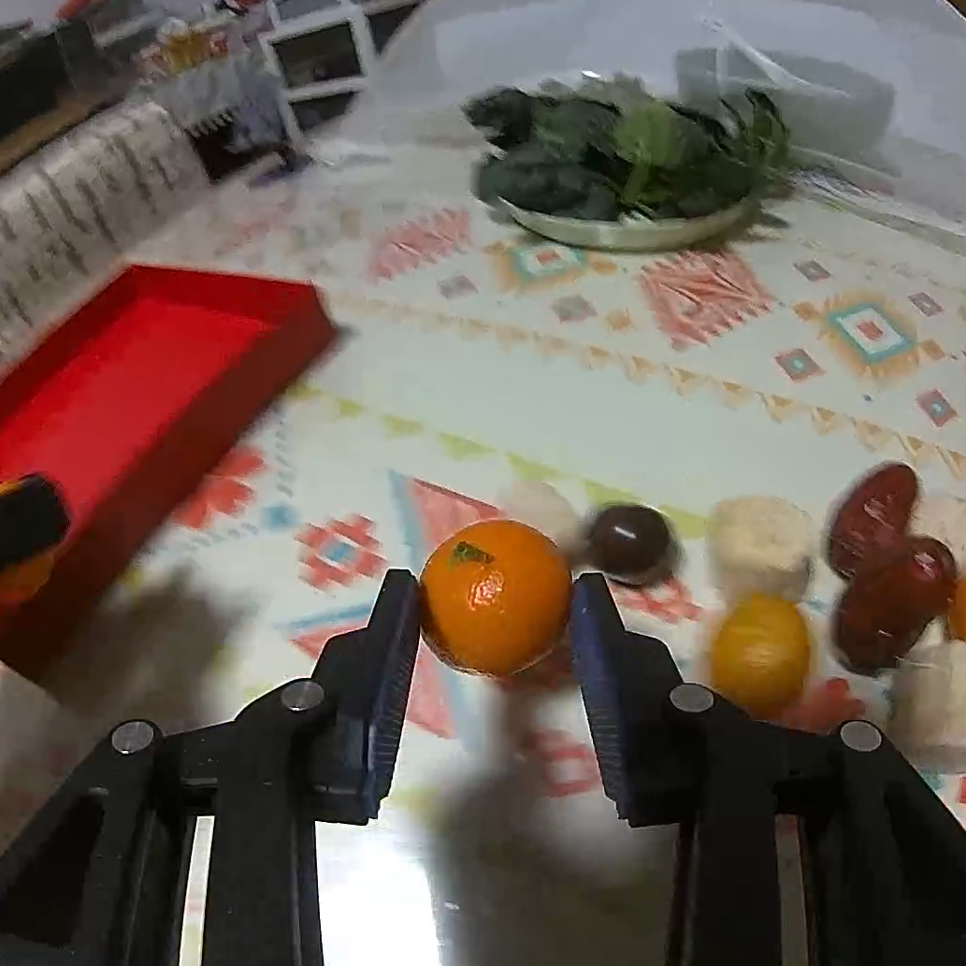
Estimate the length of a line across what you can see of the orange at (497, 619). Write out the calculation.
True span ≈ 3.5 cm
Edges: (491, 519), (502, 678)
Span in the image = √((502 − 491)² + (678 − 519)²) = 159 px
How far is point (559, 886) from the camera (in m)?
0.116
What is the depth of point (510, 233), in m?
0.350
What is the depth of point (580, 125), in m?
0.302
